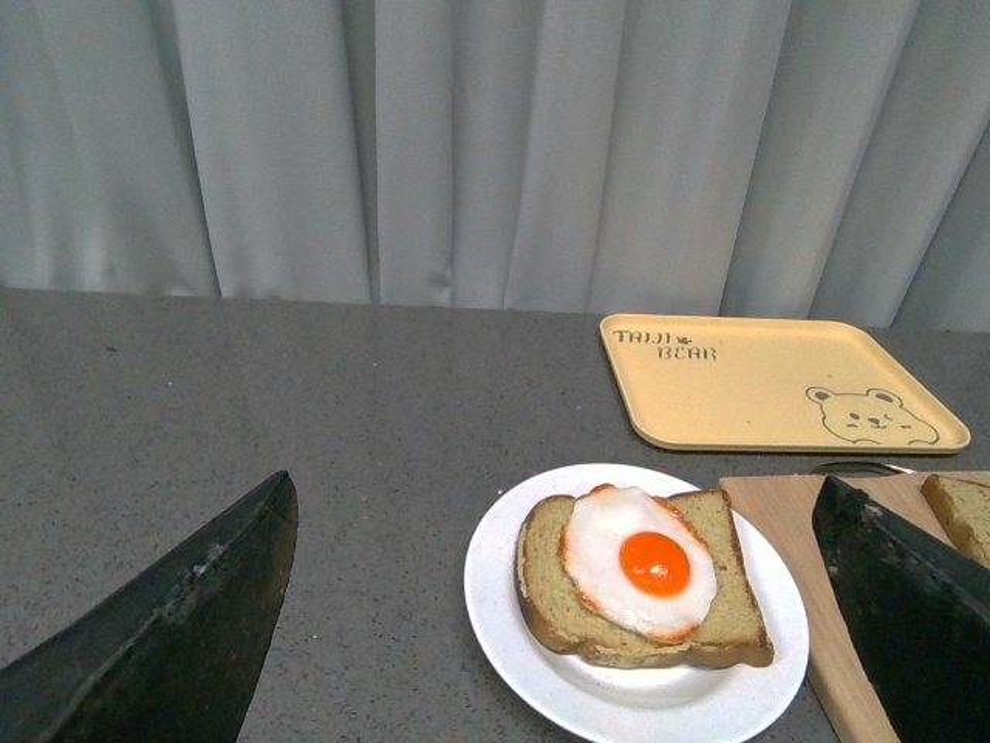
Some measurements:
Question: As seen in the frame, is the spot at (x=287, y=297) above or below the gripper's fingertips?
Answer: above

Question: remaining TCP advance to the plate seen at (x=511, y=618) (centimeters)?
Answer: about 16.1 cm

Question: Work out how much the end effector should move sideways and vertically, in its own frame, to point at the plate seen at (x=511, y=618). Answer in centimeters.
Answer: 0.1 cm to the right, 22.6 cm down

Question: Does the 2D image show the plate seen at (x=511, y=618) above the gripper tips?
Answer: no

